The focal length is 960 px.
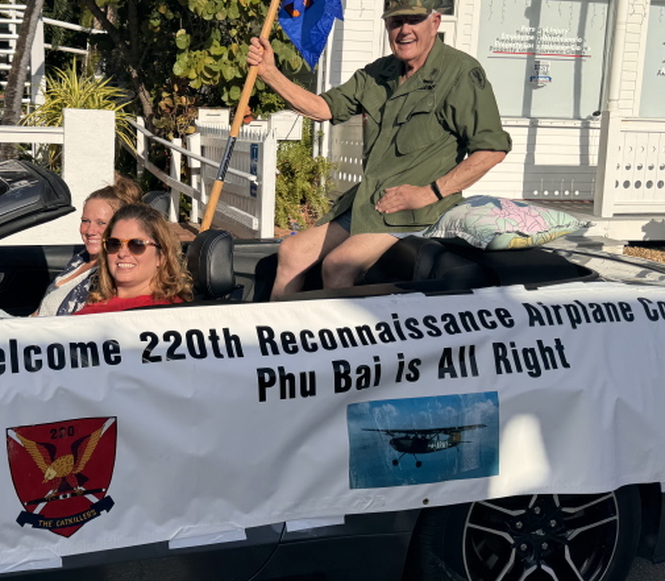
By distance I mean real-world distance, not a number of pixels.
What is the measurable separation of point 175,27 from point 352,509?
10111 mm

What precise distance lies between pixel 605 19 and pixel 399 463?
11.8 metres

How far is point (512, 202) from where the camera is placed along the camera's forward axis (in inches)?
133

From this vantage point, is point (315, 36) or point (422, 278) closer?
point (422, 278)

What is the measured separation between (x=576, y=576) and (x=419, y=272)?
1059mm

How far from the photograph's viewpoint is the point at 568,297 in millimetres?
3035

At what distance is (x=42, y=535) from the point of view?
2.42 metres

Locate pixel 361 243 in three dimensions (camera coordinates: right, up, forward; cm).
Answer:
(11, 18, 362)

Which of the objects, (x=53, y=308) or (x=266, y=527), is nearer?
(x=266, y=527)

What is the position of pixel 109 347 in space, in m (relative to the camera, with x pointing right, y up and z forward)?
(-0.58, -0.15, 2.49)

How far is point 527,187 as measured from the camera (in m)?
13.3

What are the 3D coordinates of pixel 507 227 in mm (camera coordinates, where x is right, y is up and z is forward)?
(577, 210, 3228)

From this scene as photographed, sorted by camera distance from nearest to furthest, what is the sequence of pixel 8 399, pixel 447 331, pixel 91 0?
pixel 8 399 < pixel 447 331 < pixel 91 0

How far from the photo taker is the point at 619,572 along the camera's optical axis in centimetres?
310

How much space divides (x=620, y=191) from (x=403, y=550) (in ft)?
32.0

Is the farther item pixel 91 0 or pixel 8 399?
pixel 91 0

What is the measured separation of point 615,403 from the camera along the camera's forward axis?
295cm

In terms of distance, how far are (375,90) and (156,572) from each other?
7.88ft

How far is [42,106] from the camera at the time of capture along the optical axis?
9828 millimetres

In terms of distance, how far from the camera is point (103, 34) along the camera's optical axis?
40.7 ft

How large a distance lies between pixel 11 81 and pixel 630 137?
7.14 meters

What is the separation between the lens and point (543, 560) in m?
3.02

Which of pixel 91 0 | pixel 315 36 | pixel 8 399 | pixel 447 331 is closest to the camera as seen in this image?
pixel 8 399
